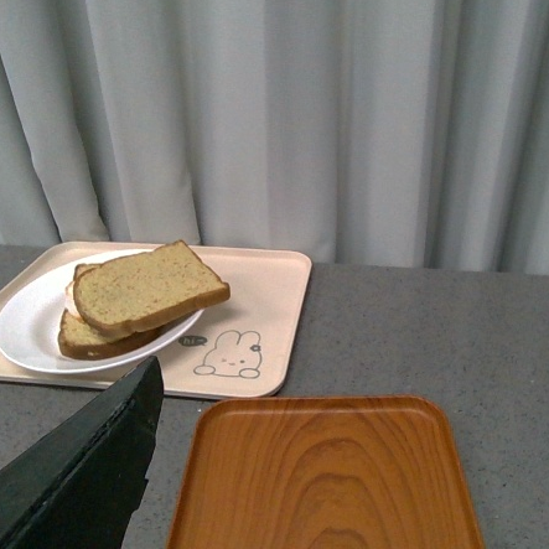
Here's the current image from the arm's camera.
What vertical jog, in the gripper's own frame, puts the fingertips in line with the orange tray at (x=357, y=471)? down by 285 millimeters
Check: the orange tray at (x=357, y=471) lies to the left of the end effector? no
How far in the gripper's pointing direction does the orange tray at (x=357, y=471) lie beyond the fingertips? approximately 186 millimeters
